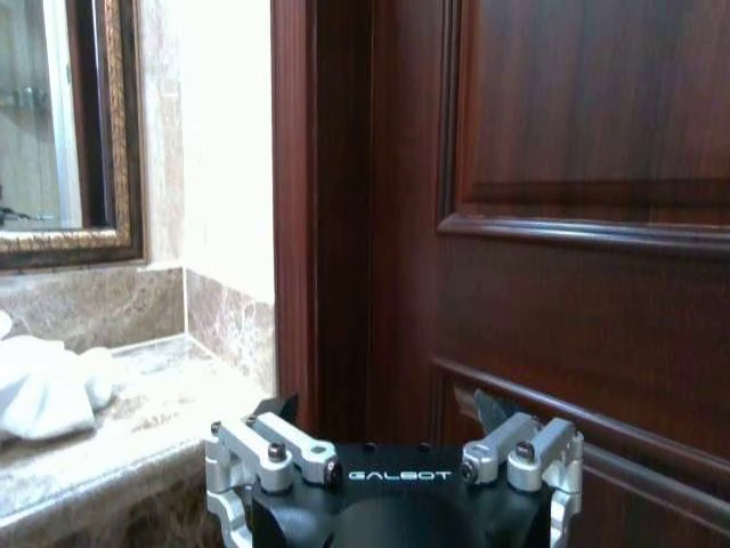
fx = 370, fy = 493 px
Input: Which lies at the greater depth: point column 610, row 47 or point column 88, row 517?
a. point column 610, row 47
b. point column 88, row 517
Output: b
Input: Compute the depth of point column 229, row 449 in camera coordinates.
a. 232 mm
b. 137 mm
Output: b
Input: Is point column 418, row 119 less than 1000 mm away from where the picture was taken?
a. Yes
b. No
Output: a
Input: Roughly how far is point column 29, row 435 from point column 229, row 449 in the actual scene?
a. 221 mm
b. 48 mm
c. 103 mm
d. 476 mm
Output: d
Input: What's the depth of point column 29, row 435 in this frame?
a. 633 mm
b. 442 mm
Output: b
